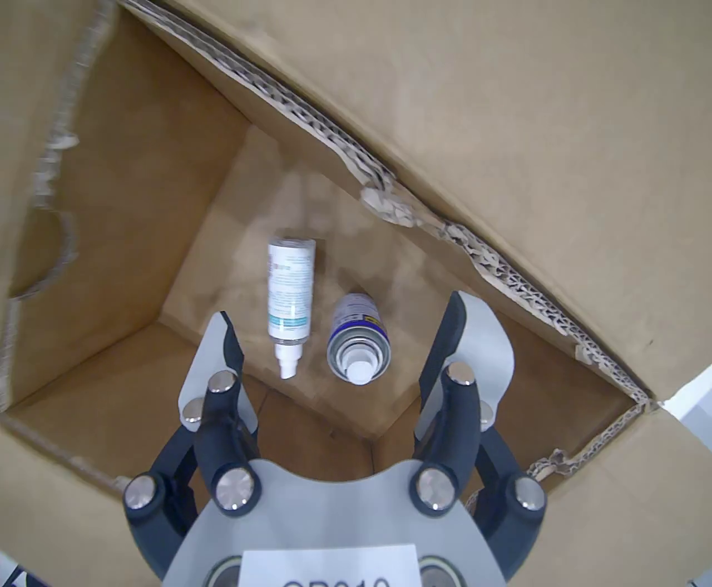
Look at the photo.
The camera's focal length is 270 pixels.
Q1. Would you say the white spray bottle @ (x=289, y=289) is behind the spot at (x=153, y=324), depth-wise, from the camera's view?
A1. no

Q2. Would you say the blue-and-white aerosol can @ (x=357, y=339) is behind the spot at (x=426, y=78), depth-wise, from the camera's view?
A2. yes

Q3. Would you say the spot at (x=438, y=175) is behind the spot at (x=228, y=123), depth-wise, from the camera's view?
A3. no

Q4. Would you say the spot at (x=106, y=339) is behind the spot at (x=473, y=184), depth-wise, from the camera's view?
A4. yes

